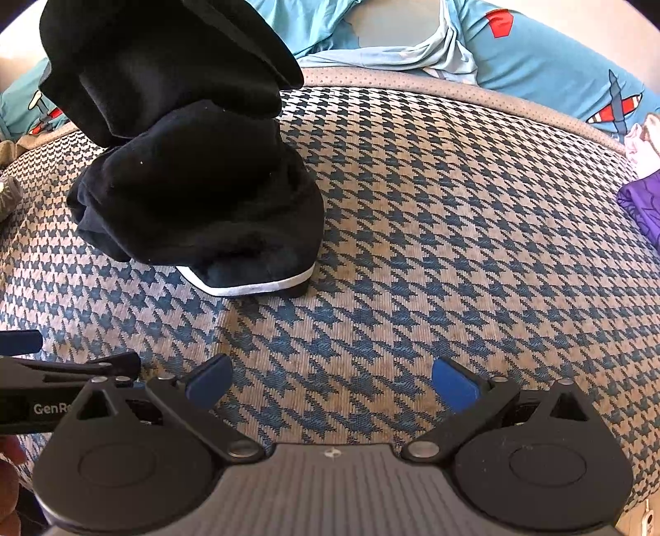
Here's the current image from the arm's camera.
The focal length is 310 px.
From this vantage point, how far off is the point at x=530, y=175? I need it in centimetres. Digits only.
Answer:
26.6
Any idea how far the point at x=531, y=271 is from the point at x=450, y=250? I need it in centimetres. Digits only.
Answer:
7.2
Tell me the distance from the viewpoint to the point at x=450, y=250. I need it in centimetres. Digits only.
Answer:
21.8
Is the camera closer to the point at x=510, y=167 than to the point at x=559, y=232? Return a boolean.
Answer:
false
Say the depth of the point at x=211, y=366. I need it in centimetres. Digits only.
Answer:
10.8
